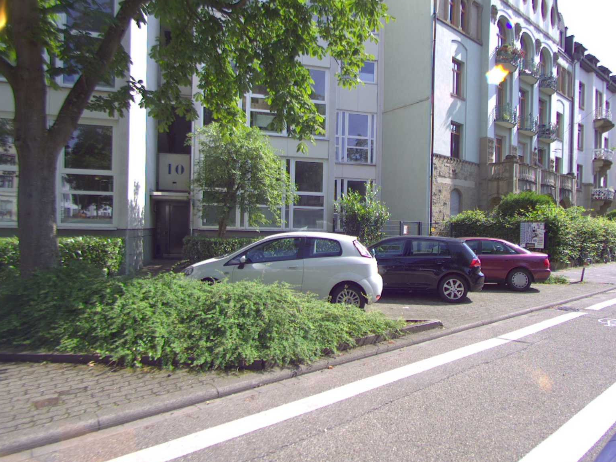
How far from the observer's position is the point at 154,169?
15547 mm

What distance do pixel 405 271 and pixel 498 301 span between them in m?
2.14

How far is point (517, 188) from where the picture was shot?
22137mm

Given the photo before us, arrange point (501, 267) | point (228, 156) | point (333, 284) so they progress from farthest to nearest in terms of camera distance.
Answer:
point (228, 156)
point (501, 267)
point (333, 284)

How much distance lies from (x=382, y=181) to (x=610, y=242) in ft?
38.1

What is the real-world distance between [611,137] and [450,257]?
4205 cm

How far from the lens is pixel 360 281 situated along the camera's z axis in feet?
22.9

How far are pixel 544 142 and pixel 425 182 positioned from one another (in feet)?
45.5

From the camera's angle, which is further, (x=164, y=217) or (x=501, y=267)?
(x=164, y=217)

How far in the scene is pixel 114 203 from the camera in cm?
1132

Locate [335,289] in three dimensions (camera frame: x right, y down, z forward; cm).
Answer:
(50, 103, 722)

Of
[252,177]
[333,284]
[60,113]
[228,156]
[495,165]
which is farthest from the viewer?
[495,165]

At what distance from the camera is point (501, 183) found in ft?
74.4

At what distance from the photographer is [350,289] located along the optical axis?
6.98m

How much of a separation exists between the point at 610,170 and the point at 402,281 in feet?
126

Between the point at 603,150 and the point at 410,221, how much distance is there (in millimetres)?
28873

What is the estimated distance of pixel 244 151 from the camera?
12298mm

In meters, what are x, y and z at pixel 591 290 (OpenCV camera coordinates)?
(7.75, 1.56, 10.69)

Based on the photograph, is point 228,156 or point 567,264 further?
point 567,264

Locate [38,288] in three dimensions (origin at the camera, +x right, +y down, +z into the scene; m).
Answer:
(-3.50, 0.72, 5.22)

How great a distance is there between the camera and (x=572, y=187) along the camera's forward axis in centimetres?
2692

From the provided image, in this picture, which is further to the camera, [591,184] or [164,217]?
[591,184]

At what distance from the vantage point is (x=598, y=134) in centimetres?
3547
